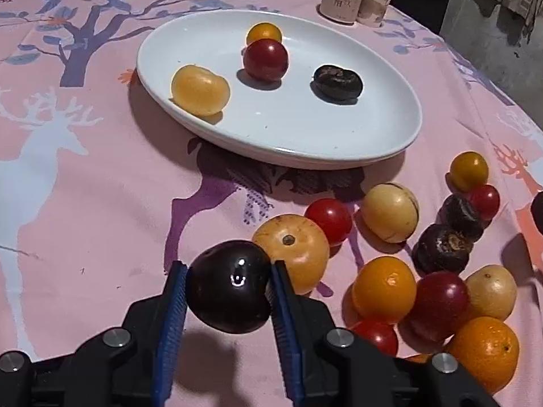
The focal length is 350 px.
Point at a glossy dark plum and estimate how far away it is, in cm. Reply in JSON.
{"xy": [230, 277], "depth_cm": 10.9}
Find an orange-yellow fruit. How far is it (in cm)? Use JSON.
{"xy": [293, 238], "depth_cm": 17.1}
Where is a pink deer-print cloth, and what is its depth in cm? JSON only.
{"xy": [59, 205], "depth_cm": 19.3}
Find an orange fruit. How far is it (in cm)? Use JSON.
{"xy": [385, 284], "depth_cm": 15.7}
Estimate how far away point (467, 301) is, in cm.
15.1
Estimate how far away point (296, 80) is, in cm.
32.5
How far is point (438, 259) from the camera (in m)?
0.19
